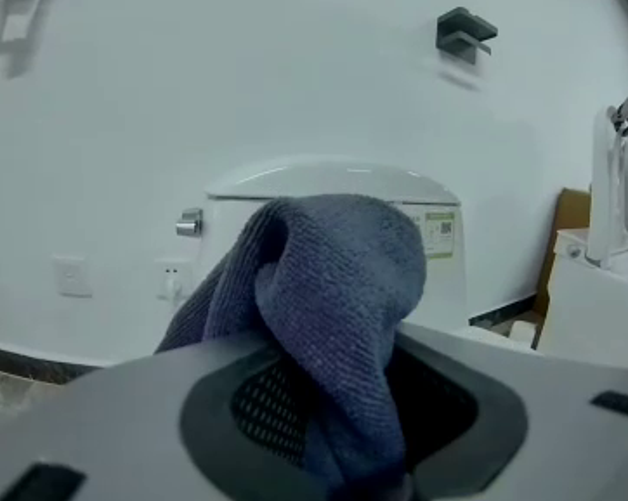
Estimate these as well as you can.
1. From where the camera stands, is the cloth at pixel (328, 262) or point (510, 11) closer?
I'd say the cloth at pixel (328, 262).
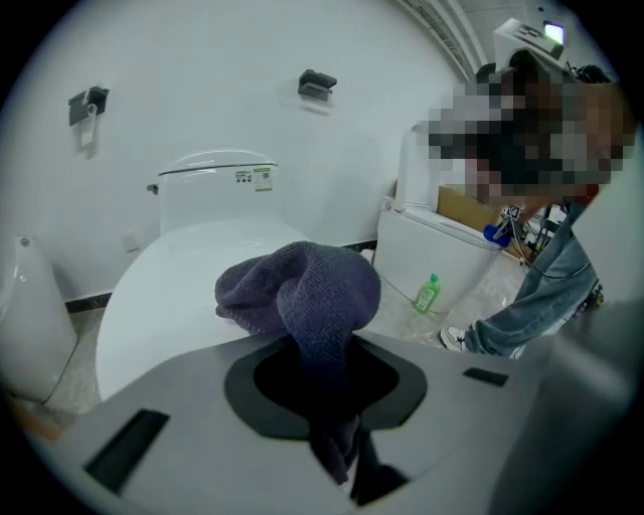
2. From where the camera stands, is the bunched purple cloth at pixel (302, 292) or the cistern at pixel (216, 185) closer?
I'd say the bunched purple cloth.
